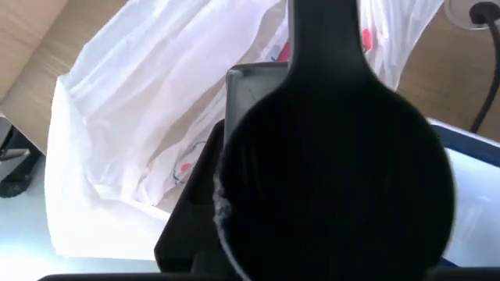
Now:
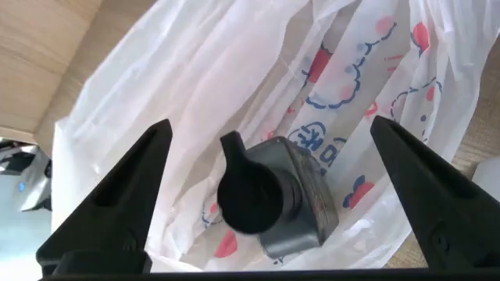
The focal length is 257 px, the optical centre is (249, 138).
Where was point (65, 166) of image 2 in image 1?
[62, 117]
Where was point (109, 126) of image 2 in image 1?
[102, 87]
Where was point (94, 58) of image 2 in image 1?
[71, 33]
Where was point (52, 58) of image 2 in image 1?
[25, 29]
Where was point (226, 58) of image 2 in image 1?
[207, 40]
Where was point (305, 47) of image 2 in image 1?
[275, 37]
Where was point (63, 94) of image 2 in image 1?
[36, 67]
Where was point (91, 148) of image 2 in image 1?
[84, 105]
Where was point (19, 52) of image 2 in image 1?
out of view
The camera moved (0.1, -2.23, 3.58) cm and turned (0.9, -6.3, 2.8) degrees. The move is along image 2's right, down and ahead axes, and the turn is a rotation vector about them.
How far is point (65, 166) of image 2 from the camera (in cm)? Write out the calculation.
Same point in image 1: (62, 117)
Lens distortion: small
Without the rotation = (62, 117) rotated by (-0.9, 6.3, -2.8) degrees = (102, 130)
Shift in x = 102 - 65 = 37 px
Pixels from centre = 102 - 249 = -147 px
Depth = (focal length * move right - pixels from centre * move ahead) / shift = (257 * 0.1 - (-147) * 3.58) / 37 = (25.7 - (-526.26)) / 37 = 551.96 / 37 = 14.9 cm
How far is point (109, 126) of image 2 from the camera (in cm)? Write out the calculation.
Same point in image 1: (102, 87)
Lens distortion: small
Without the rotation = (102, 87) rotated by (-0.9, 6.3, -2.8) degrees = (136, 100)
Shift in x = 136 - 109 = 27 px
Pixels from centre = 136 - 249 = -113 px
Depth = (focal length * move right - pixels from centre * move ahead) / shift = (257 * 0.1 - (-113) * 3.58) / 27 = (25.7 - (-404.54)) / 27 = 430.24 / 27 = 15.9 cm
